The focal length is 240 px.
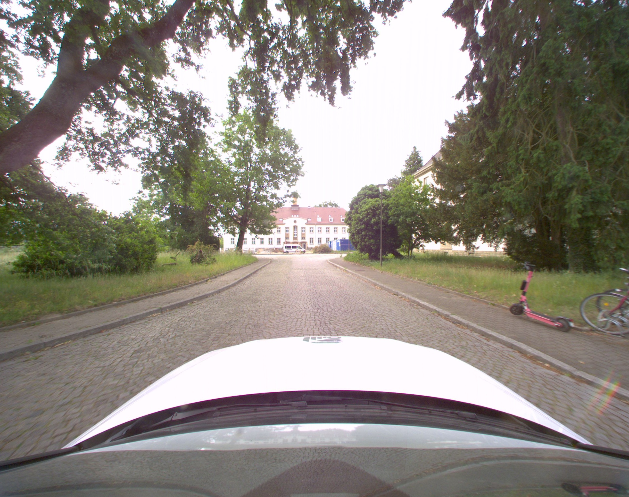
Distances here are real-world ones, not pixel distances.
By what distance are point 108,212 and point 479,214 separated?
19649 millimetres

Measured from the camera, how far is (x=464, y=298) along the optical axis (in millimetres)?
6945

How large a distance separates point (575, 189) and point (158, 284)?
15.9 meters

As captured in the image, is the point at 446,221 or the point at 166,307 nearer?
the point at 166,307

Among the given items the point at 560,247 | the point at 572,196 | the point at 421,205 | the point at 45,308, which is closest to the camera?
the point at 45,308

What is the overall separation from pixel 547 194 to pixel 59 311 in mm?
14555

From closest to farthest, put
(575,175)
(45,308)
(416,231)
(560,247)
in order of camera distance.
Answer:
(45,308), (575,175), (560,247), (416,231)

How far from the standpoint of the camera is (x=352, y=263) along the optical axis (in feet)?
68.9

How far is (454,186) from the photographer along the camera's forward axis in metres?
11.9

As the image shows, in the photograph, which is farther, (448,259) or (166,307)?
(448,259)

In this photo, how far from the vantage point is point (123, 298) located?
6.83 metres

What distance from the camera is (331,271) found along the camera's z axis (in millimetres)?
15006

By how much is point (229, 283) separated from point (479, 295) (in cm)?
924

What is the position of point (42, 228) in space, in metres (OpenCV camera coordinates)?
(-9.74, -0.65, 8.29)

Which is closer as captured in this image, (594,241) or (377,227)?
(594,241)

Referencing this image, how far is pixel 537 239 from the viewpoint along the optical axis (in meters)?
11.9

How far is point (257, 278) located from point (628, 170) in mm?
14892

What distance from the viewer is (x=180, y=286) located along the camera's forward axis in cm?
896

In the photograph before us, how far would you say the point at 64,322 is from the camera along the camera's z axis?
5.03 meters

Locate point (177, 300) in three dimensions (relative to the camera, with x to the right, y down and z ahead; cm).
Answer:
(-421, 157, 703)

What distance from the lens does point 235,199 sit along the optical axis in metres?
27.3

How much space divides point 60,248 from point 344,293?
12.6 metres

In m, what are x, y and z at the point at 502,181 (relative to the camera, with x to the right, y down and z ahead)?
(8.67, -3.06, 11.08)
